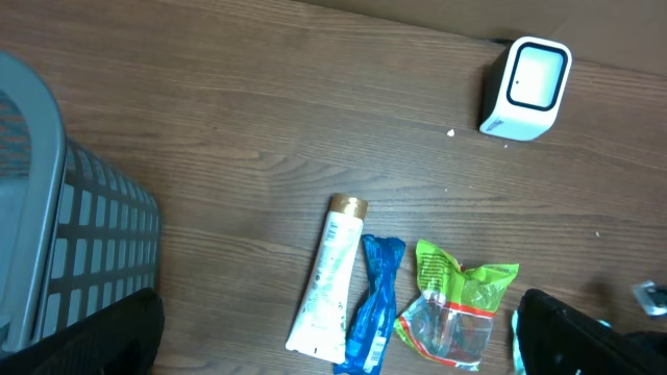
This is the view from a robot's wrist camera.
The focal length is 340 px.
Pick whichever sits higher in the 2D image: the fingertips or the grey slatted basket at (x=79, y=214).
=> the grey slatted basket at (x=79, y=214)
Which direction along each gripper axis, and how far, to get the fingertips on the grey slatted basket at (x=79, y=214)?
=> left by 18.6 centimetres, then down by 5.2 centimetres, then forward by 14.0 centimetres
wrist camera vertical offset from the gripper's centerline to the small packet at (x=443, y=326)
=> down by 26.8 centimetres
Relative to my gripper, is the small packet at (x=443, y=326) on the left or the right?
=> right
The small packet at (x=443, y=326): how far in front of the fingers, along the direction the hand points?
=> about 23.2 centimetres
